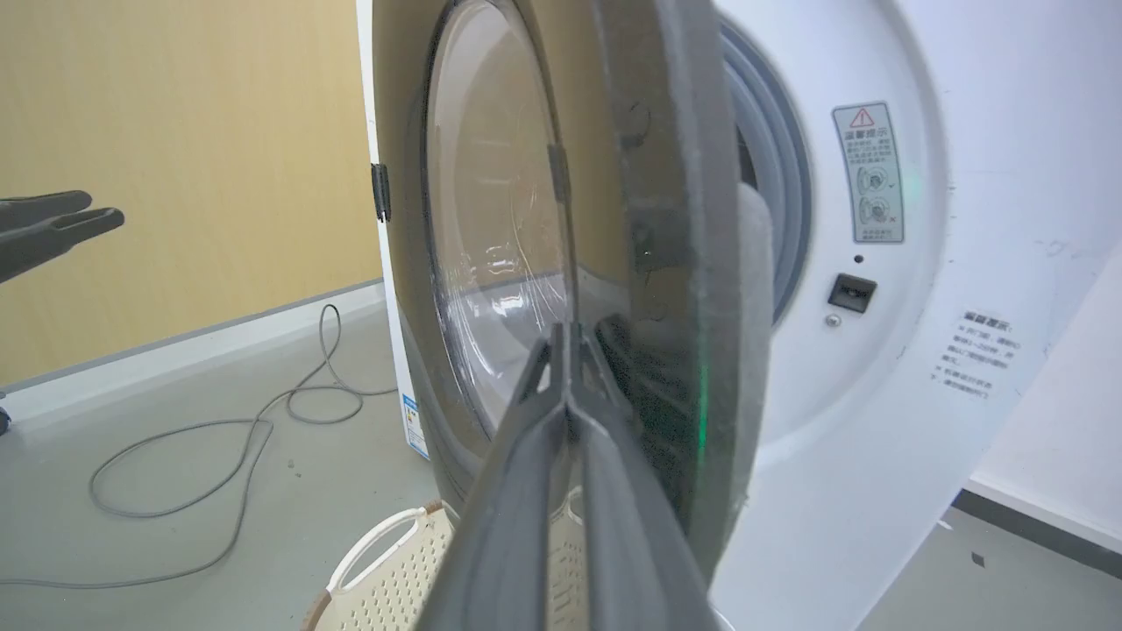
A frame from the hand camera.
Okay, and how long is the sticker at (x=862, y=121)?
I'd put the sticker at (x=862, y=121) at 81 millimeters.
